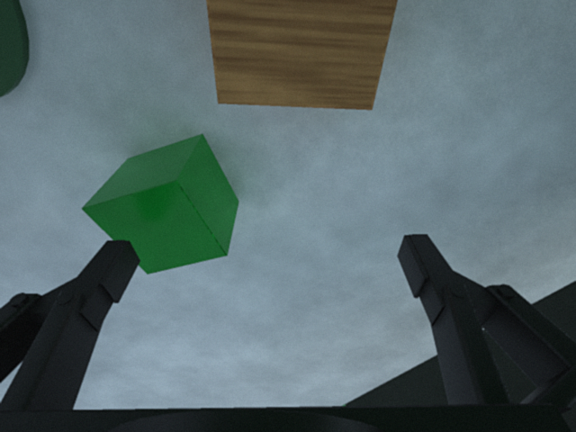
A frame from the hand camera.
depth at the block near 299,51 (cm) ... 9.2
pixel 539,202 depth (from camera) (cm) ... 17.7
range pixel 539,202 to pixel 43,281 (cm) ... 36.4
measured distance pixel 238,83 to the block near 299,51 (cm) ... 2.3
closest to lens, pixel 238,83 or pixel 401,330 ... pixel 238,83
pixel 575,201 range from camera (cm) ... 17.6
